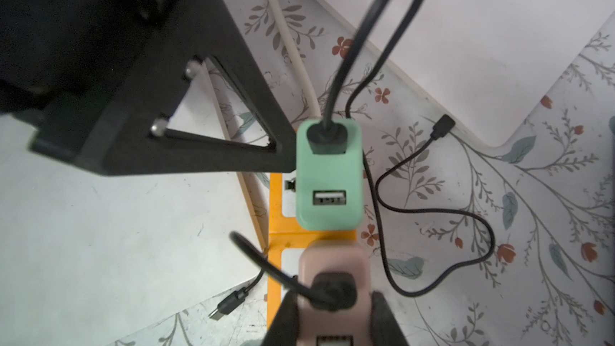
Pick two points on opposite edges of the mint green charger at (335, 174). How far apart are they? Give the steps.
Real size ≈ 2.5 cm
Edge pixels: (296, 175), (362, 174)
Apparent size = √((362 − 296)² + (175 − 174)²) = 66 px
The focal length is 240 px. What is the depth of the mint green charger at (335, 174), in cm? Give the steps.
Distance from the camera = focal length × real size ÷ apparent size = 240 × 2.5 ÷ 66 = 9.1 cm
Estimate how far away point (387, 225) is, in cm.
16.2
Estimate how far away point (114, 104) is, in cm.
6.9
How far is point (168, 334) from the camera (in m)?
0.155
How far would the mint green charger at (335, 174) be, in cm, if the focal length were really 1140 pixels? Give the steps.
Distance from the camera = focal length × real size ÷ apparent size = 1140 × 2.5 ÷ 66 = 43.2 cm
